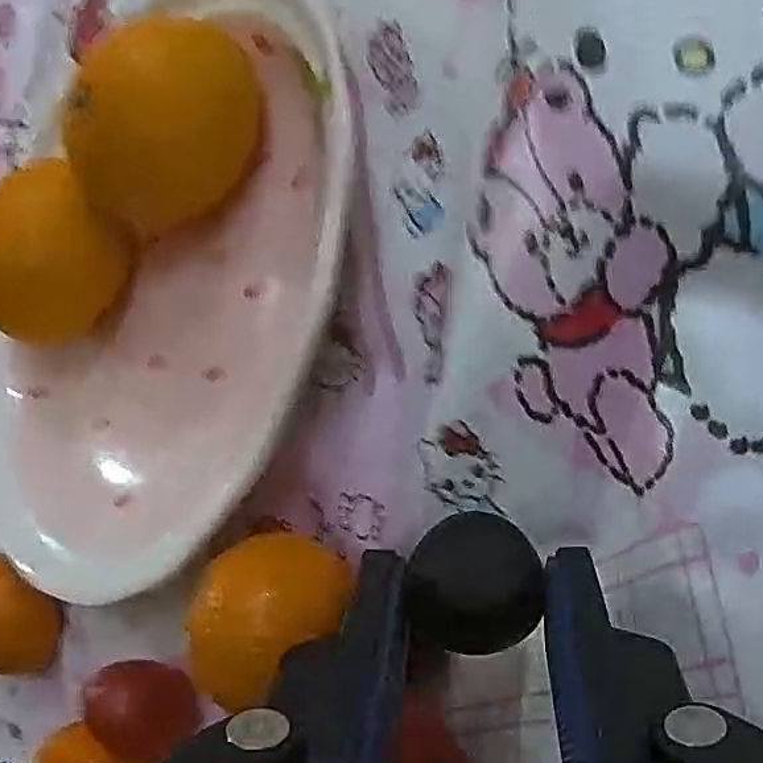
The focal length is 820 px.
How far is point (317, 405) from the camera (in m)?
0.19
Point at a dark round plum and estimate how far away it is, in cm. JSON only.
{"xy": [473, 584], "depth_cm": 11.8}
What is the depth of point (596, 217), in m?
0.14
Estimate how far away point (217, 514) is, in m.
0.17
